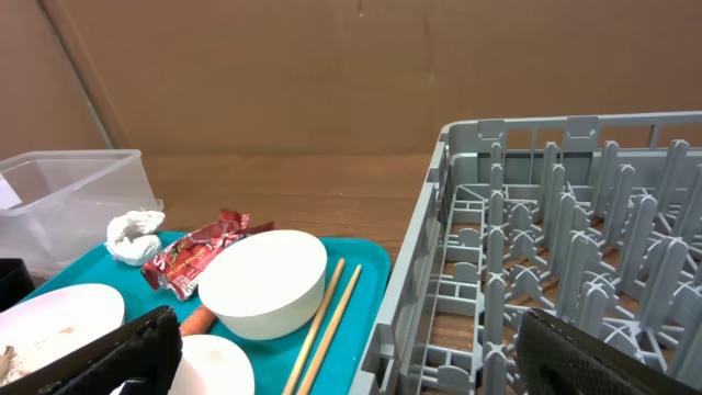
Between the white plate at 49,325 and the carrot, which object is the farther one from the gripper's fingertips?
the white plate
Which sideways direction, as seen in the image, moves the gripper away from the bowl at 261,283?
right
